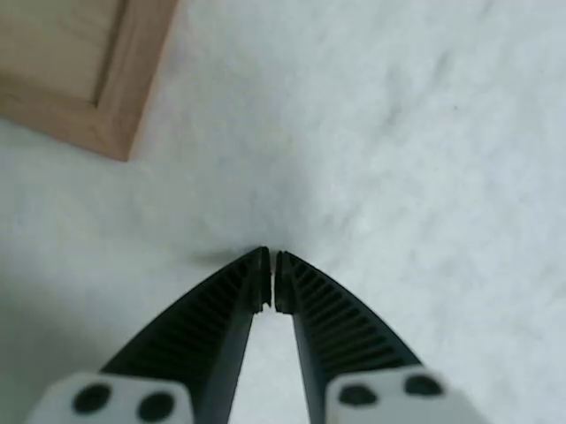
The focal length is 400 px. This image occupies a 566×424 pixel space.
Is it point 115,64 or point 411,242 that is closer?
point 115,64

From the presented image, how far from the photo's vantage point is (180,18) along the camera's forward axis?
3.96 inches

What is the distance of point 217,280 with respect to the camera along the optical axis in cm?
10.5

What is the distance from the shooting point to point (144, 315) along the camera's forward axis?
123 mm

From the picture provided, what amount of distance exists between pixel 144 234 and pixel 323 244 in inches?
2.05

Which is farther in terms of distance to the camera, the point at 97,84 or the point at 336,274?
the point at 336,274

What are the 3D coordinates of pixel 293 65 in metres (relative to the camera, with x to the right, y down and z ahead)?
(0.004, -0.037, 0.105)

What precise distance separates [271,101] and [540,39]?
73mm

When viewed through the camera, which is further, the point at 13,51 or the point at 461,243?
the point at 461,243

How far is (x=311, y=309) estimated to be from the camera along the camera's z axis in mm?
97

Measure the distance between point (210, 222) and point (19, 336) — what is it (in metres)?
0.07

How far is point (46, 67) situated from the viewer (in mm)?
100

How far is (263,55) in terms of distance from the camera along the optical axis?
10.4cm

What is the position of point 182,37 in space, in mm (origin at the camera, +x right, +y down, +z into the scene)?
(-24, -43, 102)

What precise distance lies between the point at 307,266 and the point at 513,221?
2.51 inches

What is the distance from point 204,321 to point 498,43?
103mm

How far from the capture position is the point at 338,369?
7.9cm

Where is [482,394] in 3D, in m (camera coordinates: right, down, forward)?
(0.070, 0.064, 0.137)

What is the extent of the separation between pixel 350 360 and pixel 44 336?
96mm

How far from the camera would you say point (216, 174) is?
0.11 metres

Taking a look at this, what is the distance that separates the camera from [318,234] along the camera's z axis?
4.66 inches
